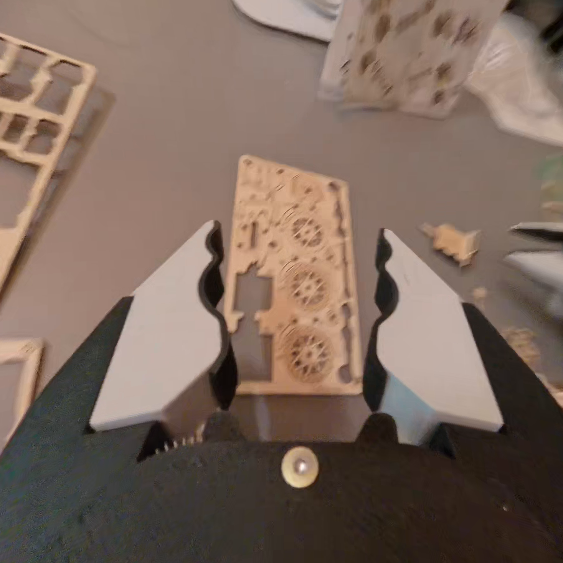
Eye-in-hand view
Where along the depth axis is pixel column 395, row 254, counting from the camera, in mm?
108 millimetres from the camera.
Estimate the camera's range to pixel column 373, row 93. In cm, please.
Roughly 28.5 centimetres from the viewpoint.
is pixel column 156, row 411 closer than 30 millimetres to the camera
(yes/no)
No.
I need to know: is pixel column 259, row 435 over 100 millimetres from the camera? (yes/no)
Yes.
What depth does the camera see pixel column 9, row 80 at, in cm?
About 18.7 centimetres.
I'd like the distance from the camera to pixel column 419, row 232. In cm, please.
That's 26.5 centimetres.
